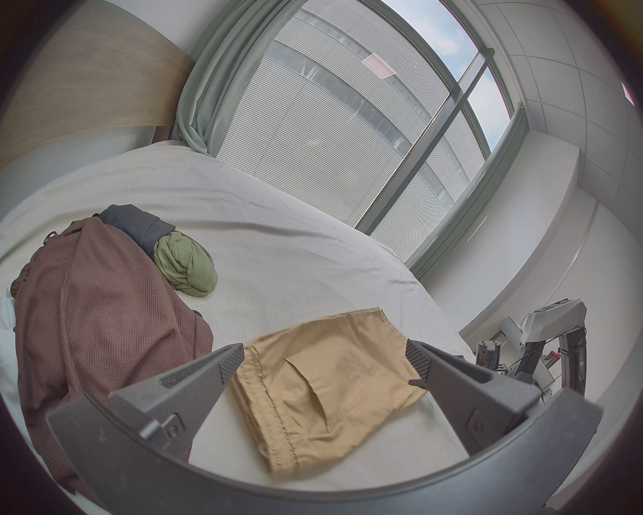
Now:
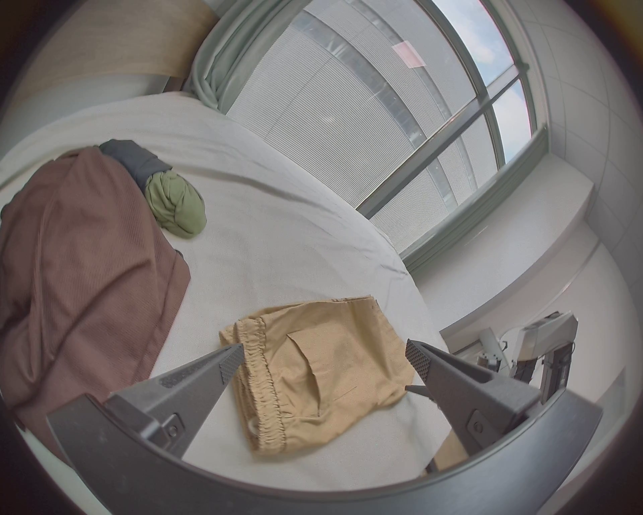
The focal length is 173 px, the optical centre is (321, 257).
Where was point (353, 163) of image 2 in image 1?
[345, 184]
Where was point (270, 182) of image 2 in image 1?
[269, 222]
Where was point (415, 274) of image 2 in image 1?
[425, 280]
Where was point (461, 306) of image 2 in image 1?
[476, 302]
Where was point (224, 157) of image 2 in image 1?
[222, 205]
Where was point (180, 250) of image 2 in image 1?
[198, 310]
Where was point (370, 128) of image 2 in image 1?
[355, 148]
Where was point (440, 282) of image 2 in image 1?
[451, 282]
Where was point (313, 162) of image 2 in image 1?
[306, 190]
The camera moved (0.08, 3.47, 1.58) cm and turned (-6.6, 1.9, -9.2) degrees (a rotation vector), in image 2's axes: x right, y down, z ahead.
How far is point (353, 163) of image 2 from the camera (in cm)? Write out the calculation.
Match in image 1: (345, 184)
Lens distortion: too large to triangulate
Estimated depth ≈ 121.9 cm
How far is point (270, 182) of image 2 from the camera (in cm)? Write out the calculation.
Match in image 1: (269, 222)
Lens distortion: small
Corrected for the turn = (269, 222) rotated by (6.6, -1.9, 9.2) degrees = (269, 191)
Disparity in y = 191 - 182 = 9 px, too small to triangulate
Estimated depth ≈ 54.5 cm
